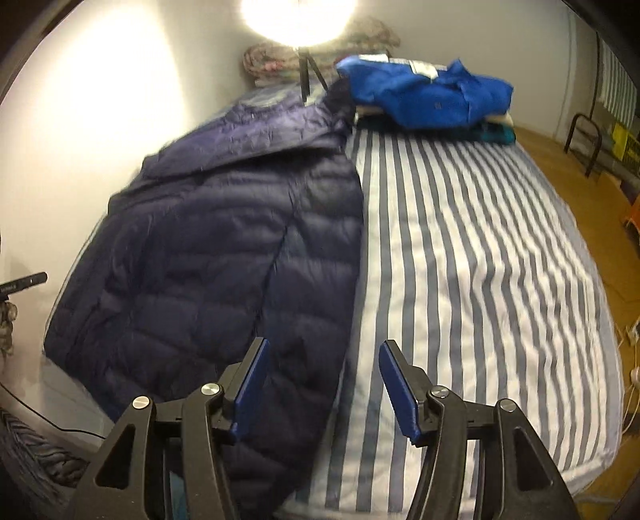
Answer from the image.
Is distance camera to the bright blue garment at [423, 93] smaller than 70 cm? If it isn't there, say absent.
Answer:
yes
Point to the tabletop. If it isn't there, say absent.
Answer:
absent
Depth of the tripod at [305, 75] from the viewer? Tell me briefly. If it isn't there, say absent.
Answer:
Around 55.6 cm.
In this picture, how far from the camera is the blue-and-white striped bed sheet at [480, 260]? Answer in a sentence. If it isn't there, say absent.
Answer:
The blue-and-white striped bed sheet at [480, 260] sits about 20.0 cm away.
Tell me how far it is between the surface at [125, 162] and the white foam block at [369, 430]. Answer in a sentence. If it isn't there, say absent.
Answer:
absent
